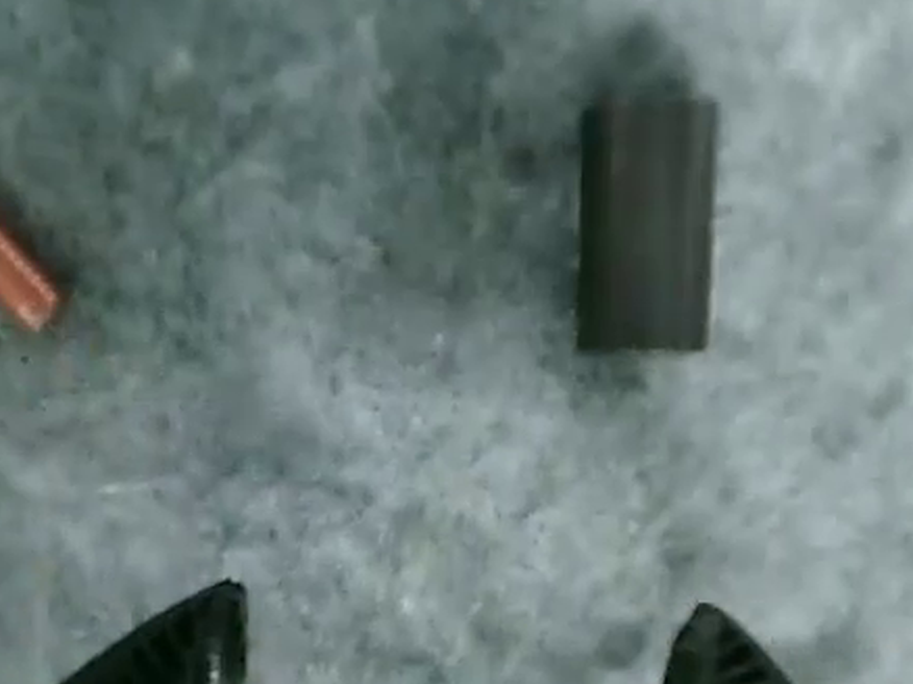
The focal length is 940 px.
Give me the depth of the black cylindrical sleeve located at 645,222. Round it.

It's 12 cm away.

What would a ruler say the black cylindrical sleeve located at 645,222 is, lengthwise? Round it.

3 cm or so.

